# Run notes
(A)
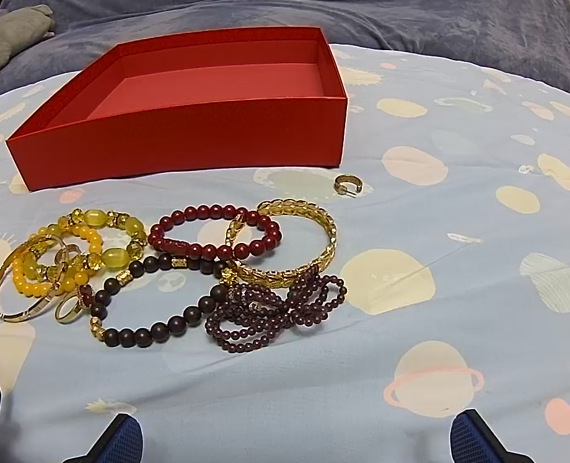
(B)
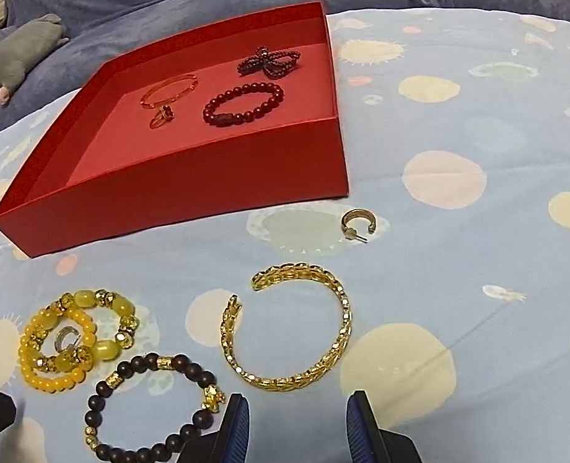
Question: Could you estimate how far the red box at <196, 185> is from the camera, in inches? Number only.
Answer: 7.9

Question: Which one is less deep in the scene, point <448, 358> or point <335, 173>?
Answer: point <448, 358>

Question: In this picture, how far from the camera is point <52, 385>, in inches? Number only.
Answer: 6.6

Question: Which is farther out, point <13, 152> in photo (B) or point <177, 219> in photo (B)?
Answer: point <13, 152> in photo (B)

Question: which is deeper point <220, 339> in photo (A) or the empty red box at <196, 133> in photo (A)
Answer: empty red box at <196, 133> in photo (A)

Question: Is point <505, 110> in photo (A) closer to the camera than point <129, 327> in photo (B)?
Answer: nope

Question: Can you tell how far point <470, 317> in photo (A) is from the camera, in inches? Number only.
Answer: 6.4

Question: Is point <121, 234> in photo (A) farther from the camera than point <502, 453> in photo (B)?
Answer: yep

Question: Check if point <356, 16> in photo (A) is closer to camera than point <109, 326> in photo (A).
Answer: nope

